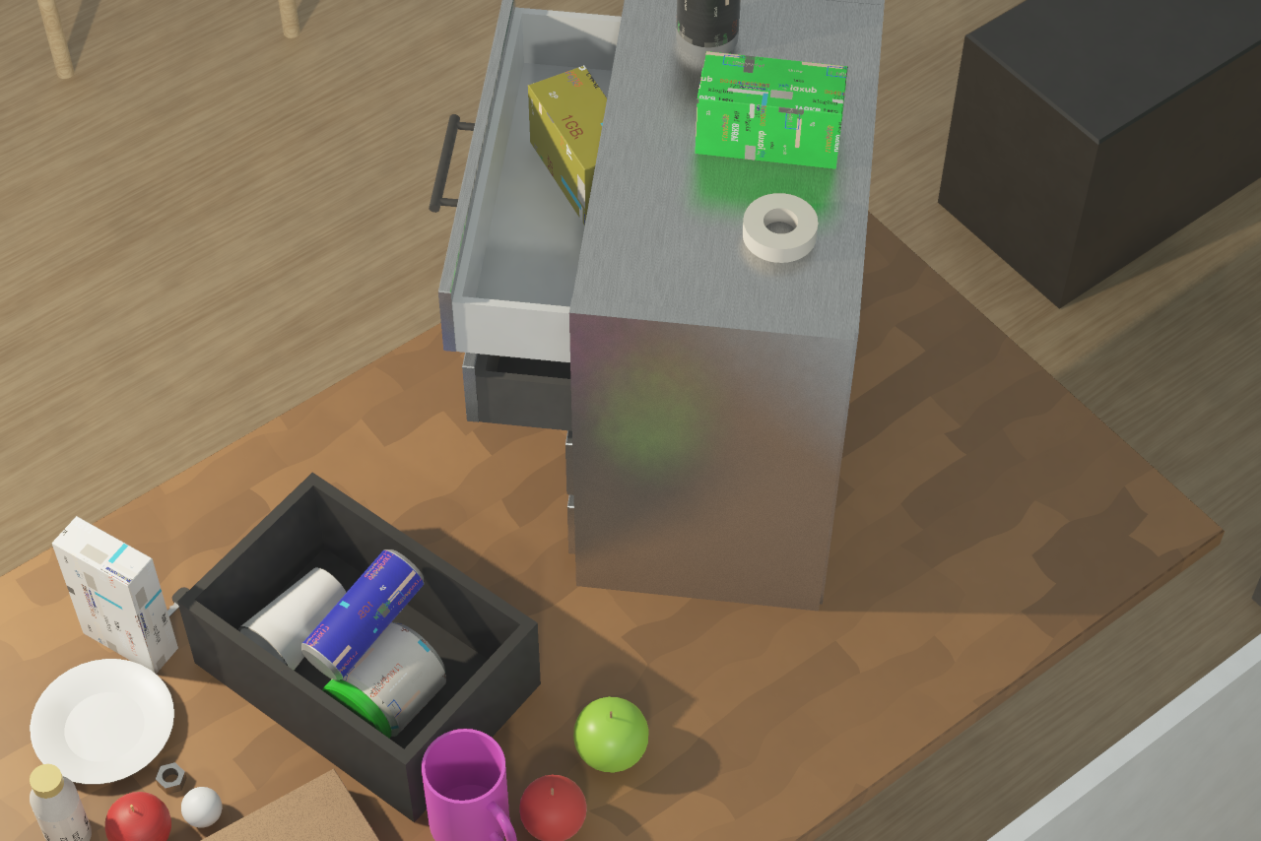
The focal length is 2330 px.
**If I'm looking through this camera, how far away is the plate @ (101, 721), in feet?**
About 7.8 ft.

**Give me the depth of the box @ (115, 594). Use feet.**
About 7.6 ft.

**What's the range from the camera to the nut @ (167, 772), in feet?**
About 7.7 ft.

**Can you tell how far the ball @ (201, 807) is from the camera, in feet?**
About 7.5 ft.

